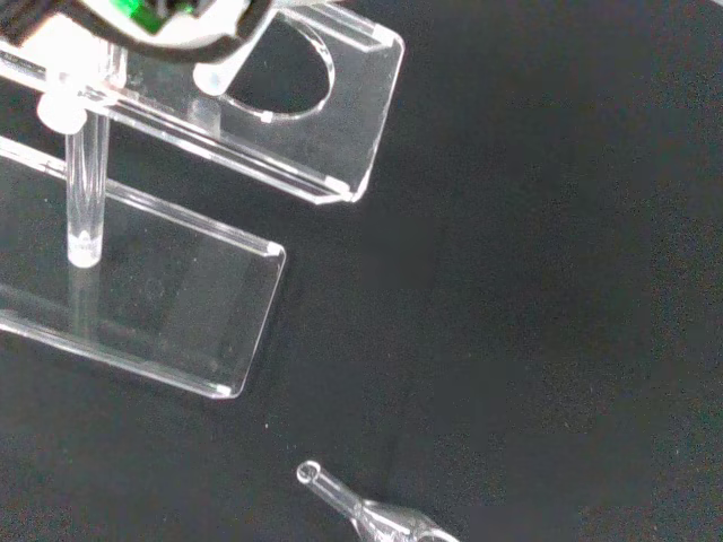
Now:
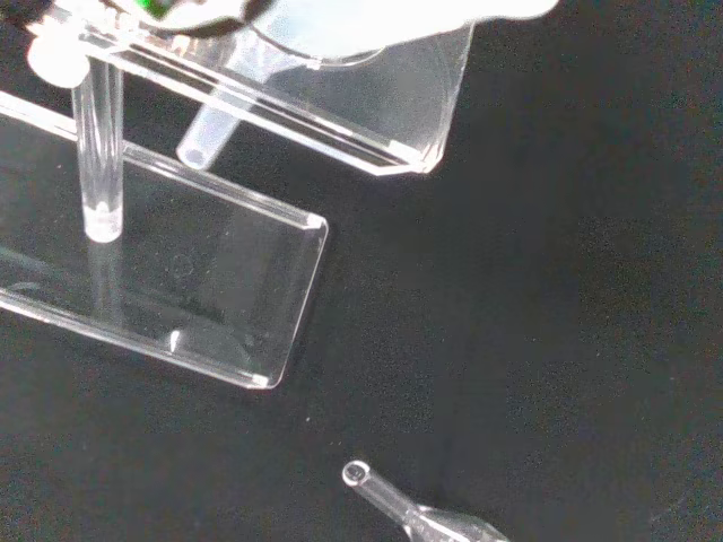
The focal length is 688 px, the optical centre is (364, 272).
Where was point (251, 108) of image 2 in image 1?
[216, 151]
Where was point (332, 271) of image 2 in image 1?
[290, 294]
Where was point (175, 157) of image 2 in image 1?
[151, 192]
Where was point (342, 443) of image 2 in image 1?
[298, 445]
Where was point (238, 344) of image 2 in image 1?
[205, 358]
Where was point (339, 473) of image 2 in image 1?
[294, 472]
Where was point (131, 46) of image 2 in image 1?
[119, 102]
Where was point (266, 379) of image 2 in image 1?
[228, 390]
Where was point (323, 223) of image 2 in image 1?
[281, 250]
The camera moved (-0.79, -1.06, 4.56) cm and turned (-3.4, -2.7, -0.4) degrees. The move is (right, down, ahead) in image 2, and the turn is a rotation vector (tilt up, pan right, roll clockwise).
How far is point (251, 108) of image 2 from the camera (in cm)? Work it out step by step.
In image 1: (216, 151)
Lens distortion: small
With the camera's turn undone = (216, 151) rotated by (3.4, 2.7, 0.4) degrees = (249, 109)
Parallax in x = 249 - 251 = -2 px, too small to triangulate
Depth: about 16.5 cm
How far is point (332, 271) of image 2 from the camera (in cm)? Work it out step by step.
In image 1: (290, 294)
Lens distortion: small
With the camera's turn undone = (290, 294) rotated by (3.4, 2.7, 0.4) degrees = (323, 253)
Parallax in y = 253 - 271 = -18 px
Pixels from centre = 253 - 272 = -19 px
Depth = (focal length * move down - pixels from centre * move ahead) / parallax = (688 * (-1.06) - (-19) * 4.56) / (-18) = (-729.28 - (-86.64)) / (-18) = -642.64 / (-18) = 35.7 cm
